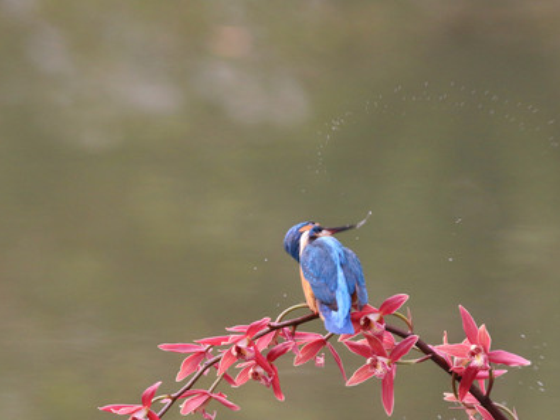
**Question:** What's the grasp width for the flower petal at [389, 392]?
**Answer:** 0.4 inches

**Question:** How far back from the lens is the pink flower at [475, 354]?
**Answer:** 40.3 inches

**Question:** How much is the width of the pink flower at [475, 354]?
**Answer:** 3.0 inches

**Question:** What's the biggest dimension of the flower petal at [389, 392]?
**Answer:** 1.7 inches

